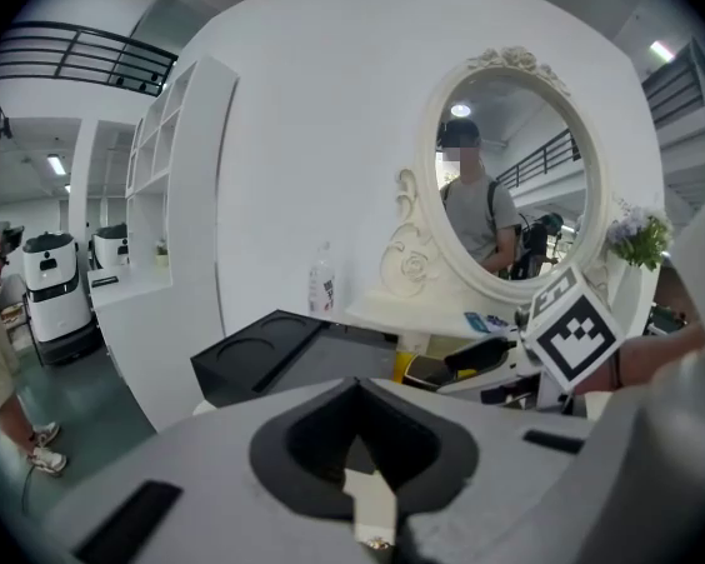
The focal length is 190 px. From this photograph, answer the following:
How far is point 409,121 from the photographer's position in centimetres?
40.6

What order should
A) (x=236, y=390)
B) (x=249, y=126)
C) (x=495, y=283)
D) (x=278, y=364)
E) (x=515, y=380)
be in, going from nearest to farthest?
(x=515, y=380) < (x=236, y=390) < (x=278, y=364) < (x=495, y=283) < (x=249, y=126)

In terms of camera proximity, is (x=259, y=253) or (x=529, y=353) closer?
(x=529, y=353)

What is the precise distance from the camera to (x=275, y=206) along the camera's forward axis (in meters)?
0.672

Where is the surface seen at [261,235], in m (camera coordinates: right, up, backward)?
(-0.371, 0.190, -0.723)

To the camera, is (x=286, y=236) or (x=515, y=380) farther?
(x=286, y=236)

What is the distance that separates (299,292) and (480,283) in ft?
1.954

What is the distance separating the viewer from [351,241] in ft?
1.929

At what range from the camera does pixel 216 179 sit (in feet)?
2.543

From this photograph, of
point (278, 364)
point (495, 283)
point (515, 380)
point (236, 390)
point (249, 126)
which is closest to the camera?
point (515, 380)

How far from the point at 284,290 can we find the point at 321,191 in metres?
0.403

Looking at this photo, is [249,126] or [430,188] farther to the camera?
[249,126]

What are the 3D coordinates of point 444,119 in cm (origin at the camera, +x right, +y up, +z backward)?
(22.5, 40.9, -35.6)

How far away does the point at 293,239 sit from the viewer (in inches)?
26.36

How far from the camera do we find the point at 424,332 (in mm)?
332

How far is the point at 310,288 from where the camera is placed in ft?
1.404

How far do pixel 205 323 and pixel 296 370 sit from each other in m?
0.946

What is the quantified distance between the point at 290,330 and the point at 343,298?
13.41 inches

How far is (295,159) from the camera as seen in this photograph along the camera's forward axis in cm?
60.2

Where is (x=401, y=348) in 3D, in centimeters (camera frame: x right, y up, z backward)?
(10.0, -13.6, -36.4)

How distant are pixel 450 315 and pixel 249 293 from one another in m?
0.825

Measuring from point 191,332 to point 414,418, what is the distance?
1.114m

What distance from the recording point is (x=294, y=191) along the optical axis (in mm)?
629
